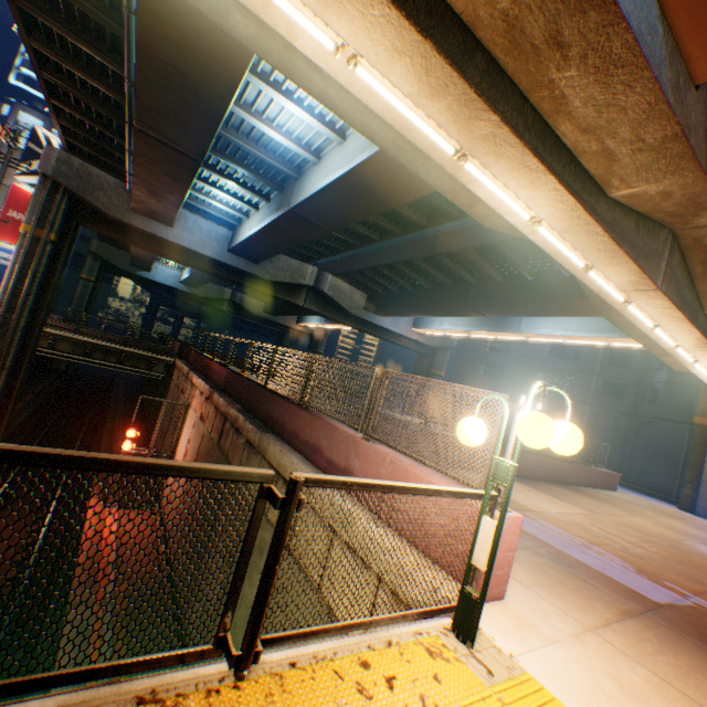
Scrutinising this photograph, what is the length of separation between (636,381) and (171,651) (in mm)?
40563

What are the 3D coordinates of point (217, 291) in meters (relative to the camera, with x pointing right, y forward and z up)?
(-18.25, 47.28, 8.35)

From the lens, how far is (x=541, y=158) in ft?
19.4

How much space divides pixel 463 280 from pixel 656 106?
15.8 m

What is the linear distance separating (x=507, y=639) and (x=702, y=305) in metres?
12.5

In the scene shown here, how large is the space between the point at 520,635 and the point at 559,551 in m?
3.46

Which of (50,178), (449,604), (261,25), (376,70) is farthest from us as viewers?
(50,178)

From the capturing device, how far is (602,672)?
10.2 feet

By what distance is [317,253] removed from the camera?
24.2 metres

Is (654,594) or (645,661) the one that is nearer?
(645,661)

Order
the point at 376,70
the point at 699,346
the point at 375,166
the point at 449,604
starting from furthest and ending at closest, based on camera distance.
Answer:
the point at 699,346, the point at 375,166, the point at 376,70, the point at 449,604

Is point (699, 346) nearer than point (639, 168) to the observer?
No

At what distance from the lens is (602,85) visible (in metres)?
4.99

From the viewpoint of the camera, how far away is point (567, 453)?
293cm

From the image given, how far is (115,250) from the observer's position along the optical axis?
40969mm

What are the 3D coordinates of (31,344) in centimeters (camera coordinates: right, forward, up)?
(-1754, 1925, 51)

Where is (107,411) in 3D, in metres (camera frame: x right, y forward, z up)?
(-22.11, 31.80, -5.22)

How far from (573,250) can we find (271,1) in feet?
24.7

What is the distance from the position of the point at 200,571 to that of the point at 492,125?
1231 cm

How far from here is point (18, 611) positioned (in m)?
10.3

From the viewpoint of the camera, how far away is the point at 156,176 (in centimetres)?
1448

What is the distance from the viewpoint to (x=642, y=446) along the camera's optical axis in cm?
2980

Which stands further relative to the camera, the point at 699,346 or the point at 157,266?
the point at 157,266
